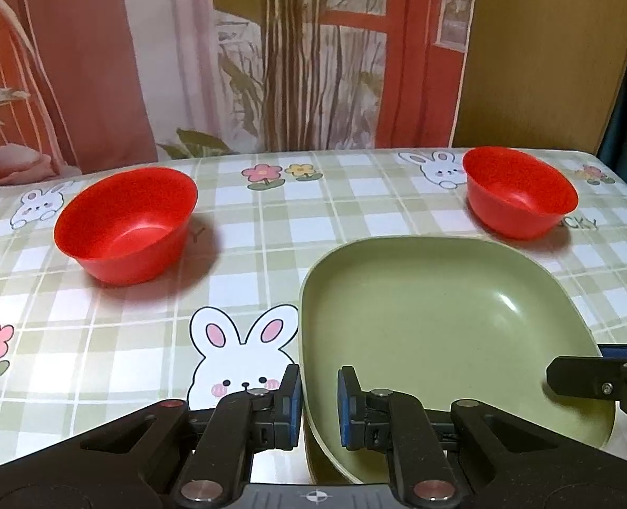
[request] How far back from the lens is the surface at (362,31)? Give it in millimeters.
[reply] 370 millimeters
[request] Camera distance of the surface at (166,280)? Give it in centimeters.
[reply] 26.9 centimeters
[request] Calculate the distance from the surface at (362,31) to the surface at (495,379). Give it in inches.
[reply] 14.1 inches
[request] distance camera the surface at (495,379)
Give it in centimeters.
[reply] 17.8 centimeters
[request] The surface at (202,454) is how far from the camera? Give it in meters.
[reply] 0.066 meters
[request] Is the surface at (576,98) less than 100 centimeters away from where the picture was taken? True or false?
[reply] True
